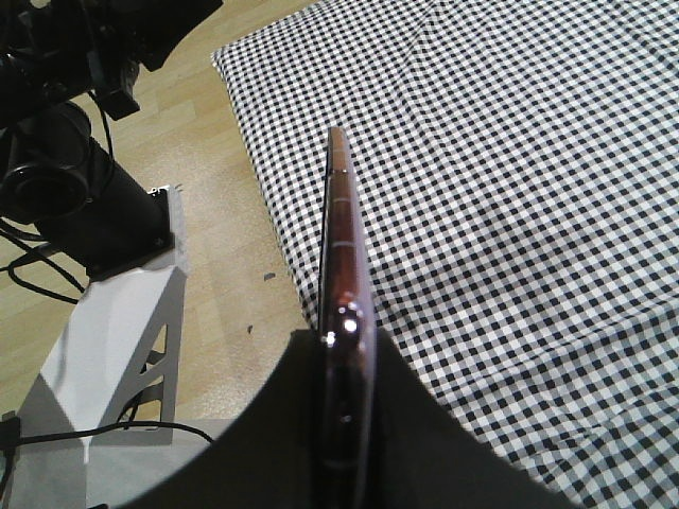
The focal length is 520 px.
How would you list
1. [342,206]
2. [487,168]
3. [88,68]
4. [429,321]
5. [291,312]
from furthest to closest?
[291,312], [487,168], [429,321], [88,68], [342,206]

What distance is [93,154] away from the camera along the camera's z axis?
1.470 feet

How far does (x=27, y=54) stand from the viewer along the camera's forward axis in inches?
13.94

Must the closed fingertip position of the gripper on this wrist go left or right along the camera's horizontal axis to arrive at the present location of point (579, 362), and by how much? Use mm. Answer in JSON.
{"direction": "right", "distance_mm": 277}

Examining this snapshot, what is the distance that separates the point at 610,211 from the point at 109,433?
0.664 m

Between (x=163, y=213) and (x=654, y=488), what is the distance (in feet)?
1.783

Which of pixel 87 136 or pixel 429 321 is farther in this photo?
pixel 429 321

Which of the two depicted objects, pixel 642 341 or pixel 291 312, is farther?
pixel 291 312

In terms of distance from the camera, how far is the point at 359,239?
11.9cm

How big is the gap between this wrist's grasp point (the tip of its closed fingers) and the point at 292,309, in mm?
1198

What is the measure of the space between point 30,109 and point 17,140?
31 millimetres

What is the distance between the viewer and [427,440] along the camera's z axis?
77 millimetres

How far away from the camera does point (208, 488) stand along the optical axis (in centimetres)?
6.3

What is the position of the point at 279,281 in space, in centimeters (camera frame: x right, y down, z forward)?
(-16.9, 11.7, 137.1)

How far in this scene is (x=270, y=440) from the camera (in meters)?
0.074

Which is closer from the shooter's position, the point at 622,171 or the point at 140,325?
the point at 140,325

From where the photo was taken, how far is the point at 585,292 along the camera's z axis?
0.678 meters

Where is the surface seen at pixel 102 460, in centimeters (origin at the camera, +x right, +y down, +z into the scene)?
(-20.9, 19.4, 45.7)

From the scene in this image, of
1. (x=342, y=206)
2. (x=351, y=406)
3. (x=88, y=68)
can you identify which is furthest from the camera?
(x=88, y=68)

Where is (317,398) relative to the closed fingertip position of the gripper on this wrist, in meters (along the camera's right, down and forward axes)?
(-0.005, -0.003, -0.032)

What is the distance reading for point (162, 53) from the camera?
1.266ft

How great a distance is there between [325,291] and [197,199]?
160.5 cm

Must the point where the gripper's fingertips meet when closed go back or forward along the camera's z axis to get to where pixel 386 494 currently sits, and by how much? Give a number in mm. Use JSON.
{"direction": "back", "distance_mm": 47}

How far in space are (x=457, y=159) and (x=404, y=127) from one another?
116 mm

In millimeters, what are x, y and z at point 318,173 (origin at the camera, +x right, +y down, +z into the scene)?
(-43, -109, 896)

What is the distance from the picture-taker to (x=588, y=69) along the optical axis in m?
0.878

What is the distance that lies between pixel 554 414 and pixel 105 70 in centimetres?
58.3
